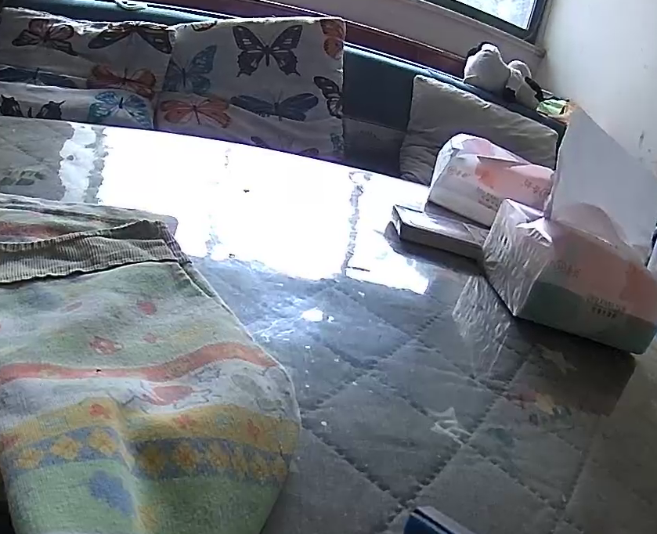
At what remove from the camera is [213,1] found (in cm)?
214.6

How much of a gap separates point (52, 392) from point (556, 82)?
9.791 feet

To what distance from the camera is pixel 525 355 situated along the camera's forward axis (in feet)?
1.09

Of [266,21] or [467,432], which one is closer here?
[467,432]

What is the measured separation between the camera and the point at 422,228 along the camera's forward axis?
0.43 meters

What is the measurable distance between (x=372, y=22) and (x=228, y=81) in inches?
45.74

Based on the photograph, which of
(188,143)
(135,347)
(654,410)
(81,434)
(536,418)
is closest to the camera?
(81,434)

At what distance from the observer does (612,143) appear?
0.39m

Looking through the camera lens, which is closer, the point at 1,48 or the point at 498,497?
the point at 498,497

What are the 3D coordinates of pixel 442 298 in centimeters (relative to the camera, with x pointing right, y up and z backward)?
(7.2, -1.8, -36.4)

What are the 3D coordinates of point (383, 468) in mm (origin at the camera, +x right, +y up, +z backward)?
(22, -74, -210)

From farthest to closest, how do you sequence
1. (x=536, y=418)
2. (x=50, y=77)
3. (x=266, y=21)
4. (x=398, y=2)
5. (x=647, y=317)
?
(x=398, y=2)
(x=266, y=21)
(x=50, y=77)
(x=647, y=317)
(x=536, y=418)

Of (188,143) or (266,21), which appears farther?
(266,21)

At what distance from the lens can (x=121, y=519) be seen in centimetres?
13.1

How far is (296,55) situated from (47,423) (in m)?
1.82

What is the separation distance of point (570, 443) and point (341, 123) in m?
1.75

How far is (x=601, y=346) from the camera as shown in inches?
15.28

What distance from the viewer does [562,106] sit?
7.597 ft

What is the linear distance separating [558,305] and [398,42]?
225.0cm

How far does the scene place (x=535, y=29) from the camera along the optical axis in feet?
9.31

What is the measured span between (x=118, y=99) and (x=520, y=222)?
4.954 ft

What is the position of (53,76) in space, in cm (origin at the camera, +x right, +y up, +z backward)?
(-79.7, 61.5, -157.5)

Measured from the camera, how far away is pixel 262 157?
1.705 feet
